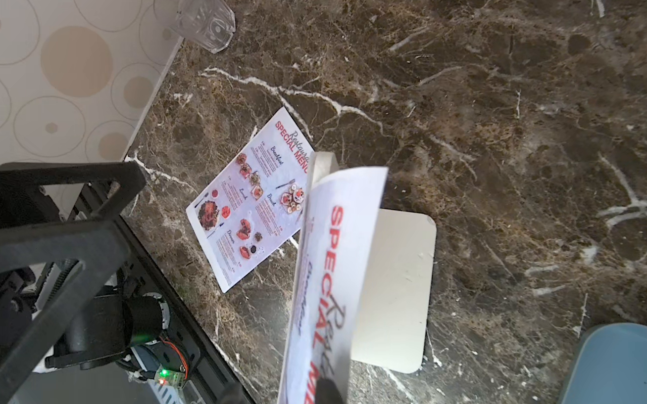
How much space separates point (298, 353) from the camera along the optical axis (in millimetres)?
122

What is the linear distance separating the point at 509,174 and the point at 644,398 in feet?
0.597

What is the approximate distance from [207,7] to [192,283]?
36.0 centimetres

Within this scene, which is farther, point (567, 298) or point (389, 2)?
point (389, 2)

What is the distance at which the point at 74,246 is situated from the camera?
0.348 feet

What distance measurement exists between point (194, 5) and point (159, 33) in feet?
0.624

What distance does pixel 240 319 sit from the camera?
16.71 inches

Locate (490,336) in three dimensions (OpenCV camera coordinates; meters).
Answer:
(0.147, 0.114, 0.322)

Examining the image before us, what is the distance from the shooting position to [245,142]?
0.455m

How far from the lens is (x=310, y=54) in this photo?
43.1cm

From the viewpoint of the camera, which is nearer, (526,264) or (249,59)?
(526,264)

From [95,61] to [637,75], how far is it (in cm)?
66.5

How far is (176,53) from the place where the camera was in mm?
537

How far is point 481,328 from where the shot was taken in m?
0.325

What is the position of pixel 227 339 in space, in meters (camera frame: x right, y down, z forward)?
(-0.130, 0.173, 0.429)

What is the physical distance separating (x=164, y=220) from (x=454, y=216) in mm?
411

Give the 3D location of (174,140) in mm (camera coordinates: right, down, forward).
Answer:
(-241, -92, 510)

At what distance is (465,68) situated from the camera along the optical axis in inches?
14.15

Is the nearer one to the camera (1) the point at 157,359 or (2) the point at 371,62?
(2) the point at 371,62

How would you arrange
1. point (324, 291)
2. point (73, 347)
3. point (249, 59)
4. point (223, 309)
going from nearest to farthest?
point (324, 291) → point (73, 347) → point (223, 309) → point (249, 59)

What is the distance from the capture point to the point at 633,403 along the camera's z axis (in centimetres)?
28.1

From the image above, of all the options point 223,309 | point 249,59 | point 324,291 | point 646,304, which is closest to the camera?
point 324,291

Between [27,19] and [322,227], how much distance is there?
0.559 meters
